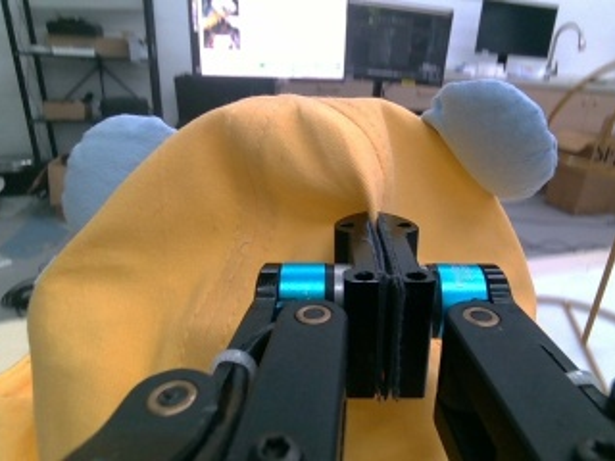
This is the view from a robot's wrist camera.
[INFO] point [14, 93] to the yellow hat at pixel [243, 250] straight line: 3.135 m
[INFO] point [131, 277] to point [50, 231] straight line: 2.327 m
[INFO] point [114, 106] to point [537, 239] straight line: 2.674 m
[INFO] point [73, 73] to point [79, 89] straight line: 0.094 m
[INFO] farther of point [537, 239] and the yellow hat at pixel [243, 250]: Point [537, 239]
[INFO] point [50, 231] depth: 2.122 m
